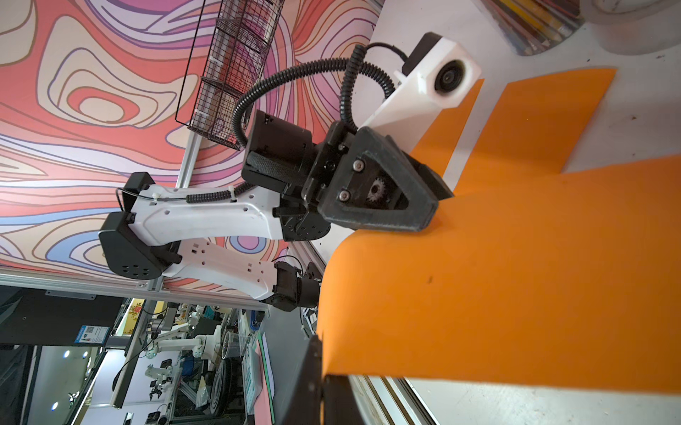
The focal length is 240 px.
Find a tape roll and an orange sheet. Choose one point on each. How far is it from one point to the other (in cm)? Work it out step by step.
Tape roll: at (611, 18), depth: about 21.3 cm
Orange sheet: at (544, 108), depth: about 28.0 cm
Difference in the image plane: about 4.8 cm
Depth difference = 28.0 - 21.3 = 6.7 cm
Distance = sqrt(difference in the image plane^2 + depth difference^2) = sqrt(4.8^2 + 6.7^2) = 8.2 cm
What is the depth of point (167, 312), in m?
0.899
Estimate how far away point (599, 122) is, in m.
0.236
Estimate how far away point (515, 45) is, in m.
0.302
